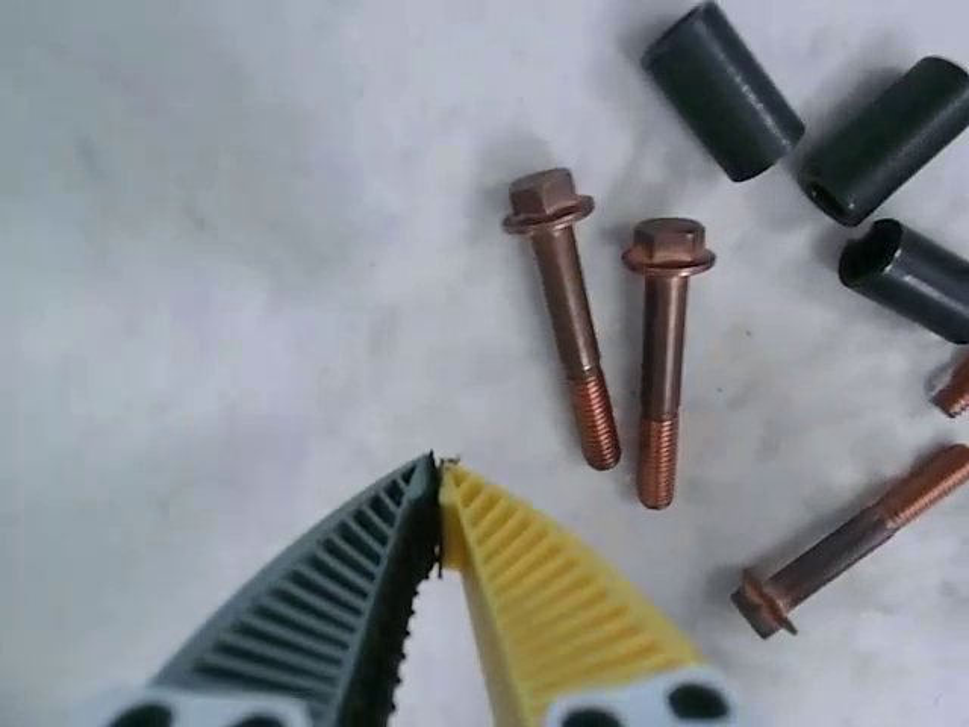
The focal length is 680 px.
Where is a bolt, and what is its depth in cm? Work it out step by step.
Position in the image: (665, 355)
Opposite edges: (669, 218), (669, 503)
Size in pixels = 503 - 218 = 285 px
True size ≈ 7.5 cm
Depth = focal length · true size / size in pixels = 680 · 7.5 / 285 = 17.9 cm
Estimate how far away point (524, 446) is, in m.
0.181
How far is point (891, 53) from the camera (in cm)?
16.2
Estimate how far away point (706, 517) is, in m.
0.191
